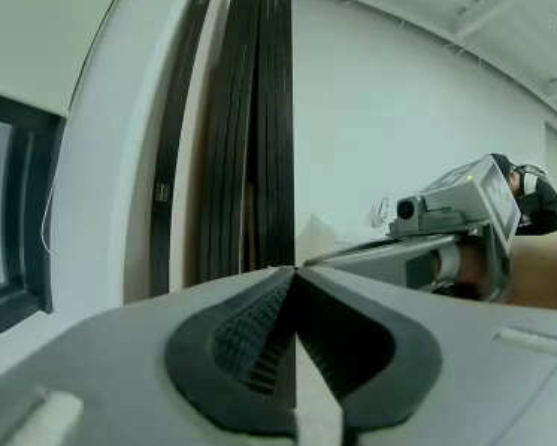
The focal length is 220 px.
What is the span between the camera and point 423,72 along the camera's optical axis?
1.55 meters

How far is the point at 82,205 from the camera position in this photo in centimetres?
57.3

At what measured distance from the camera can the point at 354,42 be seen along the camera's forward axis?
1464mm

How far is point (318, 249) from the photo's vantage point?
4.752ft

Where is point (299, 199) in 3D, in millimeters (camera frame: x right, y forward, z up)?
(156, 1678, 175)

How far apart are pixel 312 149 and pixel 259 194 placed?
1020mm

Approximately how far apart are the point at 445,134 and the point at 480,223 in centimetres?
221.2

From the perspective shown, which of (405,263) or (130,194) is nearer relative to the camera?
(405,263)

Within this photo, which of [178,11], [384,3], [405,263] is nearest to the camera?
[405,263]

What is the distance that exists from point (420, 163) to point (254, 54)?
1679mm

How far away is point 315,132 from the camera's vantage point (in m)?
1.59

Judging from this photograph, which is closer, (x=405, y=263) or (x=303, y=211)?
(x=405, y=263)

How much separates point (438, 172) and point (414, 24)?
153.2cm

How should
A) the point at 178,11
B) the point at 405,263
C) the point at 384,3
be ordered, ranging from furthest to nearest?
the point at 384,3 → the point at 178,11 → the point at 405,263

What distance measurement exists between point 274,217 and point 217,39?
2.399 feet

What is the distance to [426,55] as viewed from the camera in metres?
1.52

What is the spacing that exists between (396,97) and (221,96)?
163.8 centimetres

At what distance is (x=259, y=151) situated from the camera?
28.76 inches

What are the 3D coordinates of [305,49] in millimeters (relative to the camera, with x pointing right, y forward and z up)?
(214, 1459, 1389)

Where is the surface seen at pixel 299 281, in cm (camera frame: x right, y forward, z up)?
(0.9, 10.5, -2.7)

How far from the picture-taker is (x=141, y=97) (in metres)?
0.53

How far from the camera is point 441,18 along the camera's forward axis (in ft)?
4.26

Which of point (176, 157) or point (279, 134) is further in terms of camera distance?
point (279, 134)
